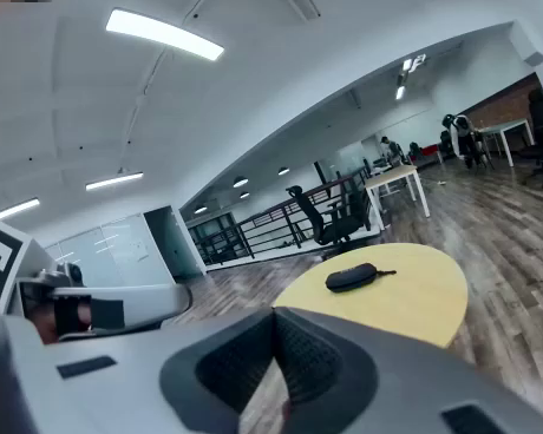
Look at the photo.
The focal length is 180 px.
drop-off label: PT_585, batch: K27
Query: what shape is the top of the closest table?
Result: It has a rounded, roughly oval top.
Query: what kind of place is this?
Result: An open office with wood-look flooring
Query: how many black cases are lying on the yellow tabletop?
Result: There is one black case on it.
Query: Does the case seen at (352, 277) appear deeper in the image than point (226, 105)? Return JSON.
Result: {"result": false}
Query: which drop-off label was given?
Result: The drop-off label is PT_585.
Query: farther from camera: point (249, 296) or point (342, 310)? Return JSON.
Result: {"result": "point (249, 296)"}
